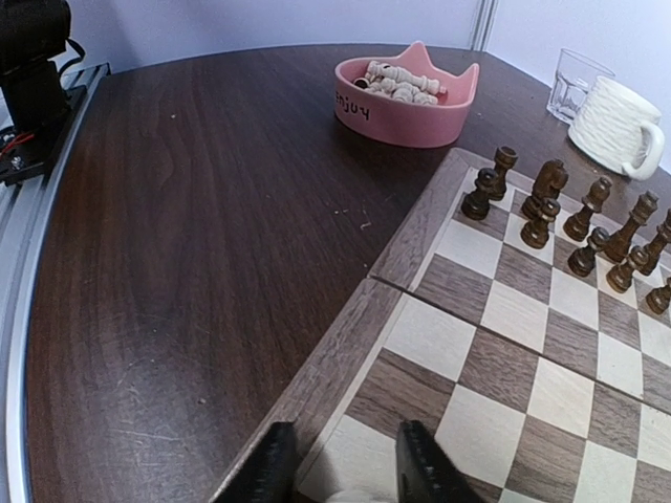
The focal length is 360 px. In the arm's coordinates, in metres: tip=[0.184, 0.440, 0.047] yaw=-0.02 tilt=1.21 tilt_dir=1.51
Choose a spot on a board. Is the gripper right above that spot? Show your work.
Board: pixel (535, 369)
Where the gripper would land: (343, 447)
Error right in the image ≈ 0.079 m
Error up in the image ≈ 0.026 m
Image right, in the arm's axes = (cos(yaw), sin(yaw)) = (cos(-0.02), sin(-0.02)) = (1.000, -0.020)
Image up, in the arm's axes = (-sin(yaw), cos(yaw)) = (0.020, 1.000)
Move = error right · image right + error up · image up = 0.079 · (1.000, -0.020) + 0.026 · (0.020, 1.000) = (0.080, 0.024) m
New position = tip + move = (0.184, 0.440) + (0.080, 0.024) = (0.264, 0.464) m
Distance to move = √(0.080² + 0.024²) = 0.084 m
Lined up (within 0.02 m)? 0.084 ≥ 0.02, so no
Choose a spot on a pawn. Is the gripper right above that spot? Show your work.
Pawn: pixel (621, 275)
Where the gripper would land: (343, 447)
Error right in the image ≈ 0.154 m
Error up in the image ≈ 0.070 m
Image right, in the arm's axes = (cos(yaw), sin(yaw)) = (cos(-0.02), sin(-0.02)) = (1.000, -0.020)
Image up, in the arm's axes = (-sin(yaw), cos(yaw)) = (0.020, 1.000)
Move = error right · image right + error up · image up = 0.154 · (1.000, -0.020) + 0.070 · (0.020, 1.000) = (0.155, 0.067) m
New position = tip + move = (0.184, 0.440) + (0.155, 0.067) = (0.339, 0.507) m
Distance to move = √(0.155² + 0.067²) = 0.169 m
Lined up (within 0.02 m)? 0.169 ≥ 0.02, so no
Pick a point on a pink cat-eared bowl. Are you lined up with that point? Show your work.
Pink cat-eared bowl: pixel (390, 121)
Where the gripper would land: (343, 447)
Error right in the image ≈ 0.039 m
Error up in the image ≈ 0.230 m
Image right, in the arm's axes = (cos(yaw), sin(yaw)) = (cos(-0.02), sin(-0.02)) = (1.000, -0.020)
Image up, in the arm's axes = (-sin(yaw), cos(yaw)) = (0.020, 1.000)
Move = error right · image right + error up · image up = 0.039 · (1.000, -0.020) + 0.230 · (0.020, 1.000) = (0.044, 0.229) m
New position = tip + move = (0.184, 0.440) + (0.044, 0.229) = (0.228, 0.669) m
Distance to move = √(0.044² + 0.229²) = 0.233 m
Lined up (within 0.02 m)? 0.233 ≥ 0.02, so no
